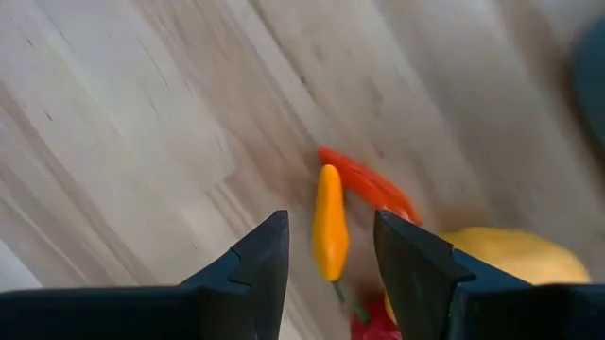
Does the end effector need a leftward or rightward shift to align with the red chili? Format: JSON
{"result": "right"}

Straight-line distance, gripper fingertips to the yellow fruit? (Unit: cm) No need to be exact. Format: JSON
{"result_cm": 6}

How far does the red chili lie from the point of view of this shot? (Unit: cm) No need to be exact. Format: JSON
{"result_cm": 14}

